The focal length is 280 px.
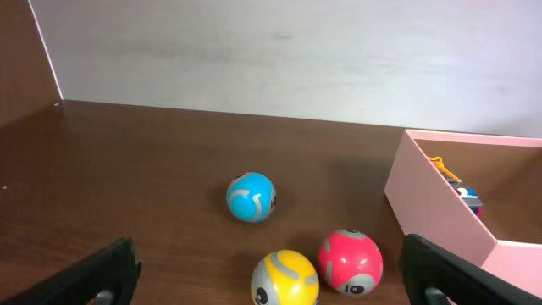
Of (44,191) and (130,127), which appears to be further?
(130,127)

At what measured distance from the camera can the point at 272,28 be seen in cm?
55.2

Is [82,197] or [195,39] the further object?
[195,39]

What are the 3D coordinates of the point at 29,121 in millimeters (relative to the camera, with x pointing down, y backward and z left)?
(-66, -564, 503)

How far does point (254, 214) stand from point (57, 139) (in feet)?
1.43

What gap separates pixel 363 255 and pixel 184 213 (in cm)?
22.4

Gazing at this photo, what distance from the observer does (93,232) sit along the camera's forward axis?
320mm

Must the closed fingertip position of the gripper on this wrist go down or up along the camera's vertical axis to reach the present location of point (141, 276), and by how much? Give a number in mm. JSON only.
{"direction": "down", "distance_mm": 90}

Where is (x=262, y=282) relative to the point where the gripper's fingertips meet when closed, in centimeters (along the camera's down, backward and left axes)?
(7.2, -12.8, 0.7)

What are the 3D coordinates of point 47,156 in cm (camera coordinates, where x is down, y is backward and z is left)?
(0.5, -45.7, 37.7)

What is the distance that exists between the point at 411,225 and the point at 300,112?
0.37m

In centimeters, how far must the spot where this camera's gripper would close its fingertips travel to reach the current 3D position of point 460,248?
22.3

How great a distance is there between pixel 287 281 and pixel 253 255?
0.291 ft

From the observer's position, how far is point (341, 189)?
0.41 metres

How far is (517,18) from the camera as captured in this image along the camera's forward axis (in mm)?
497

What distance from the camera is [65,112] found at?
0.61 metres

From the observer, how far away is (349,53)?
0.56 metres

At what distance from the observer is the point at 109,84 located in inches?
25.52

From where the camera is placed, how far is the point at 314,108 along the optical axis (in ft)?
2.05

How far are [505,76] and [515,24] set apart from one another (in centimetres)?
9.7

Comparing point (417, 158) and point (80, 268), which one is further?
point (417, 158)

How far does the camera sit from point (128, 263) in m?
0.09

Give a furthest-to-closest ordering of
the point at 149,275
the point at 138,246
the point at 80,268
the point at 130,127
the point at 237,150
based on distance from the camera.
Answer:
the point at 130,127 → the point at 237,150 → the point at 138,246 → the point at 149,275 → the point at 80,268

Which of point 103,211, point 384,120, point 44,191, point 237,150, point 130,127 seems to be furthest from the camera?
point 384,120

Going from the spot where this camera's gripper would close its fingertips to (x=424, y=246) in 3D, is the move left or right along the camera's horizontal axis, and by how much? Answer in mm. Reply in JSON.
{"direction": "right", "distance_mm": 47}

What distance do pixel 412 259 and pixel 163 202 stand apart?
1.122 ft

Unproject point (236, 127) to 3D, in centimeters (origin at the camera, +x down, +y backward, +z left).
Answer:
(-5.5, -58.2, 7.4)
